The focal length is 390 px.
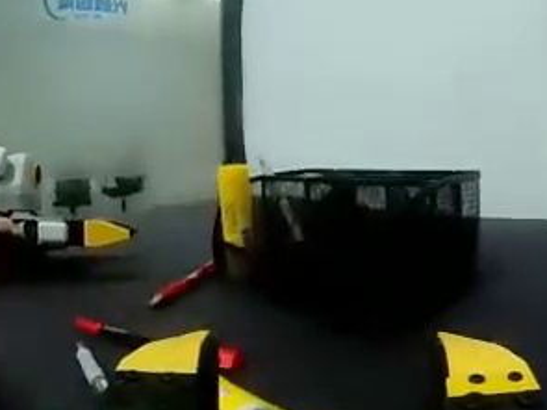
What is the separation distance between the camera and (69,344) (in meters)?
0.24

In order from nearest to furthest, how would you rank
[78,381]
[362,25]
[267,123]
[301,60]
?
[78,381], [362,25], [301,60], [267,123]

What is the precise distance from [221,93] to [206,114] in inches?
3.03

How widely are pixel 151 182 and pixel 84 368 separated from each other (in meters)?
0.85

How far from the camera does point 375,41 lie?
0.70 metres

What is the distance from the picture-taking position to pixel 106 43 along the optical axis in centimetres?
89.9

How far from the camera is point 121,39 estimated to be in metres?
0.92

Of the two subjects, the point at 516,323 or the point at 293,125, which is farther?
the point at 293,125

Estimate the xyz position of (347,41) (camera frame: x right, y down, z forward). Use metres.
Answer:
(0.149, -0.338, 0.753)

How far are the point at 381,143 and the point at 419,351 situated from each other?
569mm

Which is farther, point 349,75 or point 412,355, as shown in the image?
point 349,75

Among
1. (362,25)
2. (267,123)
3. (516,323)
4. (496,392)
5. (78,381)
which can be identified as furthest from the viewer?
(267,123)

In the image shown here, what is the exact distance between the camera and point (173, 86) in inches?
40.08

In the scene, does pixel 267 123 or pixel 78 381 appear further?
pixel 267 123

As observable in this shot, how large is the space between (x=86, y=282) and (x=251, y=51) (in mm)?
840

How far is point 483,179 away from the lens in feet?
1.86

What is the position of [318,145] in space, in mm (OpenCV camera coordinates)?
(100, -134, 876)

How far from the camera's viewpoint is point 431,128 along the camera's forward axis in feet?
2.08

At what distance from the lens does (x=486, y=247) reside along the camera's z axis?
0.40 metres

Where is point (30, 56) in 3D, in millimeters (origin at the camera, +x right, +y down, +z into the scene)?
(-621, -338, 792)

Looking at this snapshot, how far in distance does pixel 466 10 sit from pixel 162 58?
0.78 metres

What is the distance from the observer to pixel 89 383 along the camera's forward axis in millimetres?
191

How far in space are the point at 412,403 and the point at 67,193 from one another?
0.94 meters
